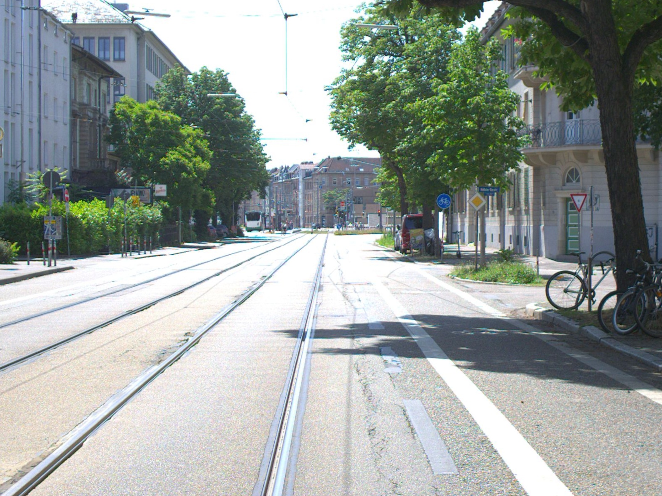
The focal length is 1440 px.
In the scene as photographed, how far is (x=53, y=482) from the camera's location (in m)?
8.18

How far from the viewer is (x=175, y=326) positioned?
1950 cm

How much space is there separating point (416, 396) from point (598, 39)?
11.4 metres

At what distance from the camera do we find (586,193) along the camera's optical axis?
175 ft

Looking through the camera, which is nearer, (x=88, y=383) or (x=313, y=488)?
(x=313, y=488)

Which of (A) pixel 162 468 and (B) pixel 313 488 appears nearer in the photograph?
(B) pixel 313 488

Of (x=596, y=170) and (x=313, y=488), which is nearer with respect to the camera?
(x=313, y=488)

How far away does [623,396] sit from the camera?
41.2 ft

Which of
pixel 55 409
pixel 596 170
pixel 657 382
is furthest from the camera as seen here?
pixel 596 170

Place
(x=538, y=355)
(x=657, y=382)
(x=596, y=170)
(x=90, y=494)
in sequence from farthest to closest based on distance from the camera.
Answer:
1. (x=596, y=170)
2. (x=538, y=355)
3. (x=657, y=382)
4. (x=90, y=494)

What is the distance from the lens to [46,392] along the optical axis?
40.2 ft

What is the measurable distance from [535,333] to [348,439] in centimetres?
1012

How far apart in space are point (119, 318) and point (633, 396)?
10430 millimetres

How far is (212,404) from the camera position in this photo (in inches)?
455

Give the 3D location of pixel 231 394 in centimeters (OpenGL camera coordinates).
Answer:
(-84, -123, -1220)

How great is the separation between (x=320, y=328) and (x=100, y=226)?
4835 cm

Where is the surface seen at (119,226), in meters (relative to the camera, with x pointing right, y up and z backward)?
(-10.43, 1.06, -71.38)

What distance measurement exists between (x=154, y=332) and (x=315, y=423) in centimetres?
825

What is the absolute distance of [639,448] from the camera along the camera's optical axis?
9.70 meters

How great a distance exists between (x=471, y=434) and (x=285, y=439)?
1295 mm

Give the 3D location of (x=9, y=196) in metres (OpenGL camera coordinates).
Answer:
(-14.77, 2.34, -66.54)

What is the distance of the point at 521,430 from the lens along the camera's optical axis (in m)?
10.3

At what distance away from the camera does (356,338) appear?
59.1 ft
